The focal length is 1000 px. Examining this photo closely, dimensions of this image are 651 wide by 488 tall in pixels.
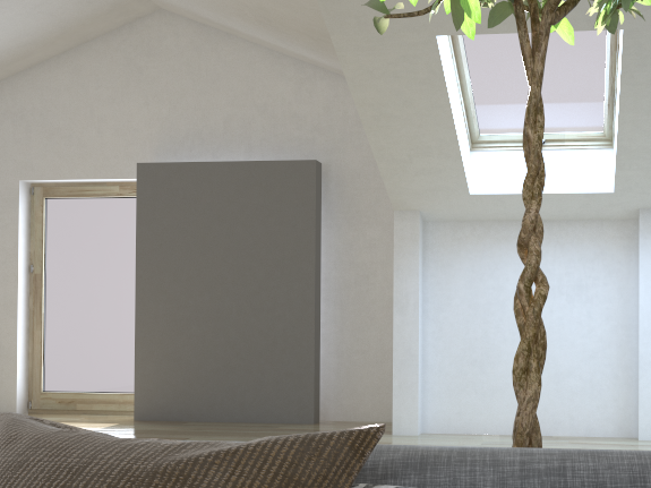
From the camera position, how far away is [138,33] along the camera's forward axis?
9.52m

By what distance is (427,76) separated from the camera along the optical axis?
6128 mm

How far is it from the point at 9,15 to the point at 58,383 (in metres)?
3.30

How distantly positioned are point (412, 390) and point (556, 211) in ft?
5.71

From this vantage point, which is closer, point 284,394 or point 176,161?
point 284,394

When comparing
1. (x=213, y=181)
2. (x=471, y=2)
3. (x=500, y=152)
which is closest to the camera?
(x=471, y=2)

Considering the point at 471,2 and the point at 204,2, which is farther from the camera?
the point at 204,2

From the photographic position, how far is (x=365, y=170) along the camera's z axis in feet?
29.1

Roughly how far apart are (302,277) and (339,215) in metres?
0.69

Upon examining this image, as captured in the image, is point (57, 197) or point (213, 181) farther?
point (57, 197)

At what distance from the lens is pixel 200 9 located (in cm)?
861

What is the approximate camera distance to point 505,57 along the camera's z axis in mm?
6494

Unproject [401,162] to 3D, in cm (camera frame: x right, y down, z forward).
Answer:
(53, -57, 708)

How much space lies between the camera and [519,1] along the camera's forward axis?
1.63 metres

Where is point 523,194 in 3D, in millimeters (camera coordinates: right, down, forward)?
(318, -81, 1601)

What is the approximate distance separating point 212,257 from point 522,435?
7.39 m

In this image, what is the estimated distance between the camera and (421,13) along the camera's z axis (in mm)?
1788

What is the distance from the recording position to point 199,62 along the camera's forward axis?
934 centimetres

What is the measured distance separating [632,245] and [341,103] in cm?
294

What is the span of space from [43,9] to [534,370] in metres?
7.98

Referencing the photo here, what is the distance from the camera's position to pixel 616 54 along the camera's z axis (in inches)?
247

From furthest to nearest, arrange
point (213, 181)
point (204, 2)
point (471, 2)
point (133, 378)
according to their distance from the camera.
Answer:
point (133, 378) > point (213, 181) > point (204, 2) > point (471, 2)

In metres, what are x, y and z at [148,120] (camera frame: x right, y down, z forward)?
(-1.57, -1.10, 9.42)
